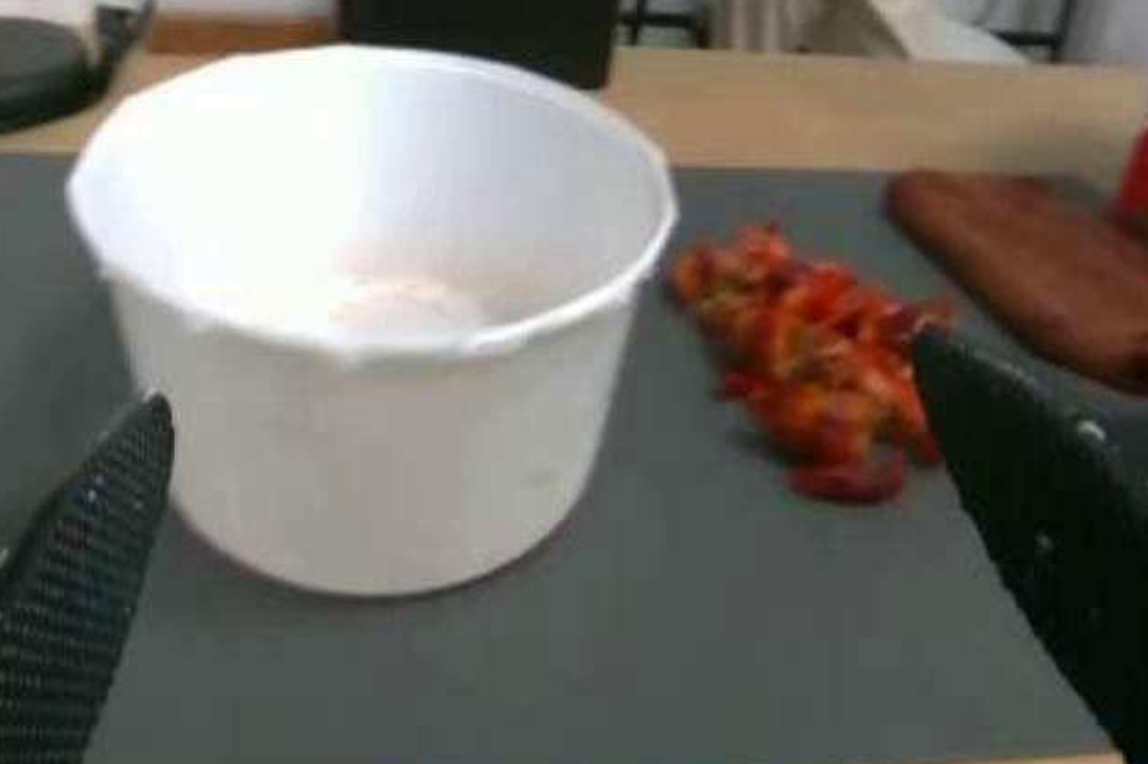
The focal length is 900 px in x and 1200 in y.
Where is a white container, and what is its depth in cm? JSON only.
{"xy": [371, 256], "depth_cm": 46.8}
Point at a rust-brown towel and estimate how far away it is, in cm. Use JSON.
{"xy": [1095, 296], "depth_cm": 51.0}
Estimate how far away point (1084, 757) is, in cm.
29.6
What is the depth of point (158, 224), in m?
0.372
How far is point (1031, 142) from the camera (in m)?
0.743
